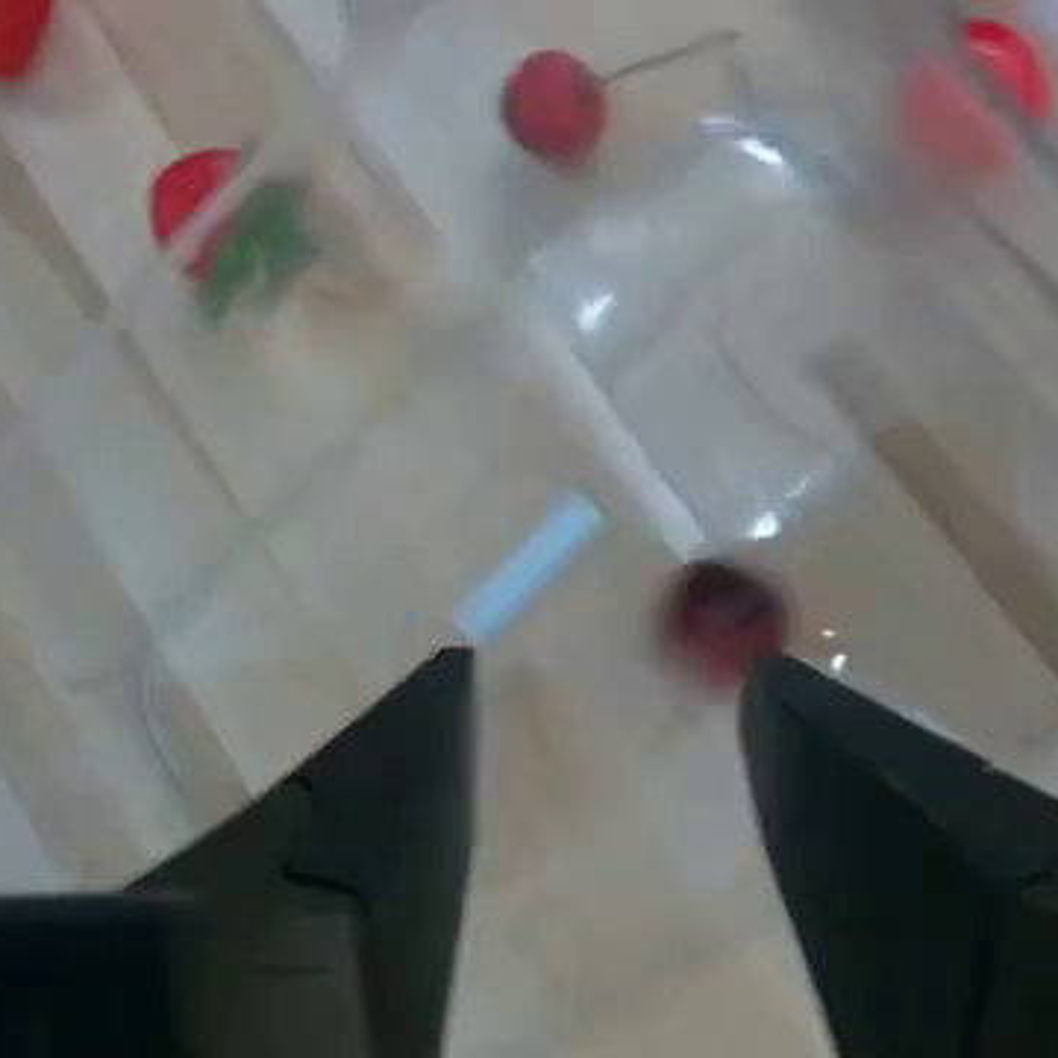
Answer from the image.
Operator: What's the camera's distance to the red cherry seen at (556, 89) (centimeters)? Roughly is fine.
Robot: 20 centimeters
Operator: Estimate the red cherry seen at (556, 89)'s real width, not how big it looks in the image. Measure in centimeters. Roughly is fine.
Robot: 2 centimeters
